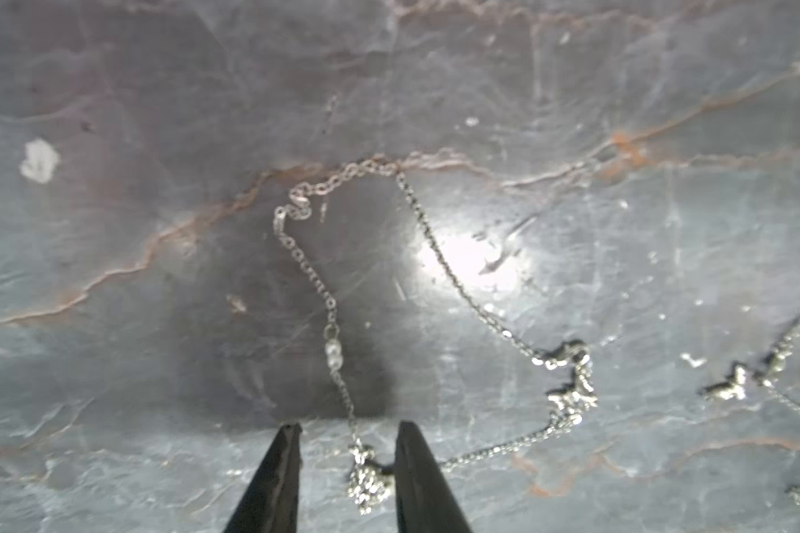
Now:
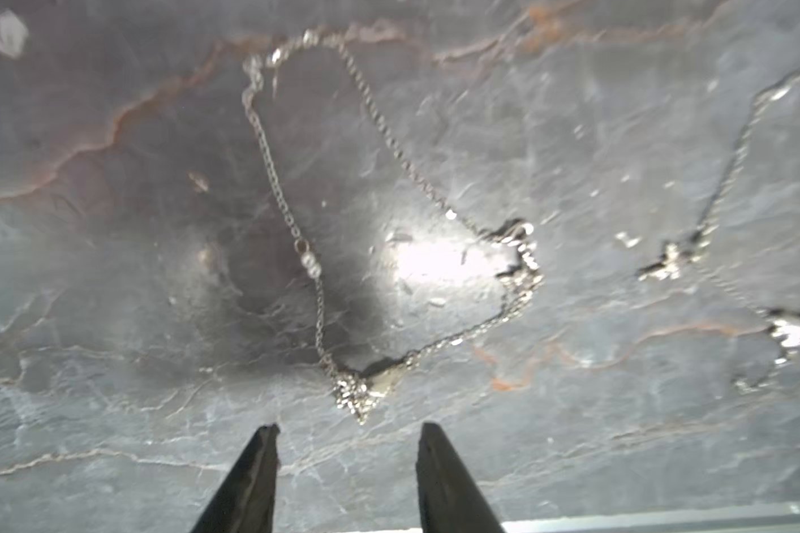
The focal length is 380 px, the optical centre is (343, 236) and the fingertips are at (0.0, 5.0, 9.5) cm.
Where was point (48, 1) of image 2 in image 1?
[81, 128]
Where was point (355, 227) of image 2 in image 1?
[399, 346]
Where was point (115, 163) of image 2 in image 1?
[148, 285]
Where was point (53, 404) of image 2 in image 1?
[79, 500]
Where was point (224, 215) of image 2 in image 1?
[262, 334]
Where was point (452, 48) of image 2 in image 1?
[523, 174]
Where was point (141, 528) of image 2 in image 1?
out of view
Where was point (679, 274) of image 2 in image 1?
[745, 394]
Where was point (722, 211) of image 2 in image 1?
out of view
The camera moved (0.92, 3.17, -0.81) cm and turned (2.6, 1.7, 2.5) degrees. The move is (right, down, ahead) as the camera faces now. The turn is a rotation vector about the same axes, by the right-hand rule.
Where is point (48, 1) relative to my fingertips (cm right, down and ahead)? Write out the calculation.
Same point in image 1: (81, 128)
Lens distortion: small
With the camera's turn undone = (81, 128) rotated by (-2.6, -1.7, -2.5) degrees = (63, 156)
Shift in y = 156 - 1 = 155 px
Pixels from centre = 156 - 236 = -80 px
Depth = (focal length × move down - pixels from centre × move ahead) / shift = (380 × 3.17 - (-80) × (-0.81)) / 155 = (1204.6 - 64.8) / 155 = 1139.8 / 155 = 7.4 cm
Right of the camera ≈ -5.7 cm
Down from the camera ≈ -4.3 cm
Offset = (right, down, depth) - fingertips = (-5.7, -4.3, 7.4) - (0.0, 5.0, 9.5) = (-5.7, -9.3, -2.1) cm
Between the fingers? no
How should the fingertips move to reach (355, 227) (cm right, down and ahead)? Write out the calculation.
Same point in image 1: (399, 346)
Lens distortion: small
With the camera's turn undone = (399, 346) rotated by (-2.6, -1.7, -2.5) degrees = (393, 362)
Shift in y = 362 - 227 = 135 px
Pixels from centre = 362 - 236 = 126 px
Depth = (focal length × move down - pixels from centre × move ahead) / shift = (380 × 3.17 - 126 × (-0.81)) / 135 = (1204.6 - (-102.06)) / 135 = 1306.66 / 135 = 9.7 cm
Right of the camera = (x - centre x) × depth / focal length = (355 - 343) × 9.7 / 380 = 0.3 cm
Down from the camera = (y - centre y) × depth / focal length = (227 - 236) × 9.7 / 380 = -0.2 cm
Offset = (right, down, depth) - fingertips = (0.3, -0.2, 9.7) - (0.0, 5.0, 9.5) = (0.3, -5.2, 0.2) cm
Between the fingers? no
